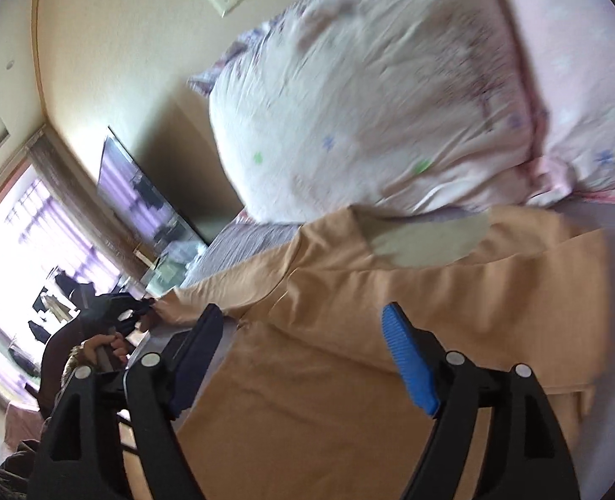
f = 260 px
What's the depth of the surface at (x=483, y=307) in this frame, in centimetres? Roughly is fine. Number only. 19
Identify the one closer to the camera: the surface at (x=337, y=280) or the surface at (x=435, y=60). surface at (x=435, y=60)
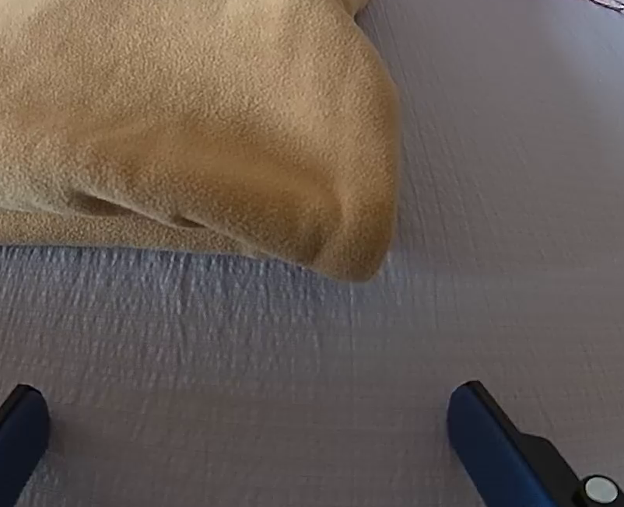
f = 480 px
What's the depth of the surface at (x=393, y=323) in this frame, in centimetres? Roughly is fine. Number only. 13
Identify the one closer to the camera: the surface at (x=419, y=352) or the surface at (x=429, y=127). surface at (x=419, y=352)
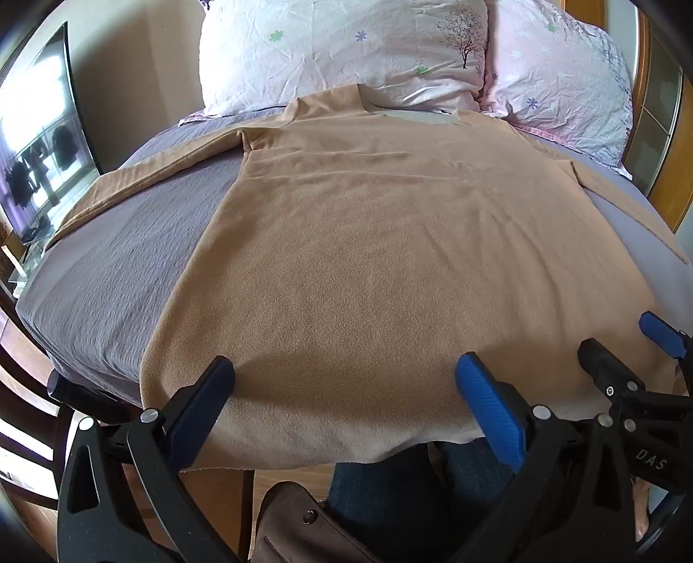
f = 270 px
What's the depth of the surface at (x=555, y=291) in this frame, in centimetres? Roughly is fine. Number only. 14
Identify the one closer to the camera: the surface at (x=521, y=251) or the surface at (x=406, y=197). surface at (x=521, y=251)
